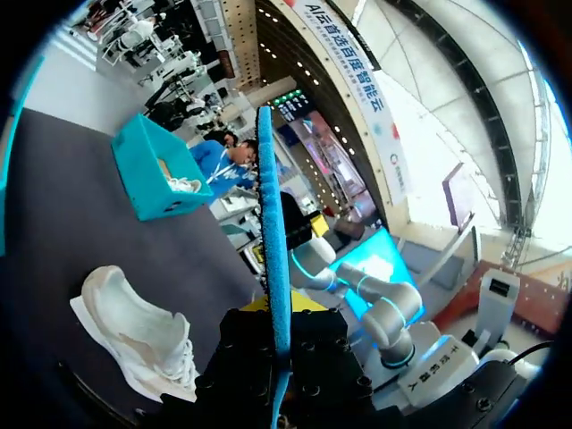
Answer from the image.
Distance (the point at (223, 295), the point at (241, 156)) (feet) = 3.6
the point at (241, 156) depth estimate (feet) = 4.6
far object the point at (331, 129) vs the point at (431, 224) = point at (331, 129)
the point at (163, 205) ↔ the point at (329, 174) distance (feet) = 22.6
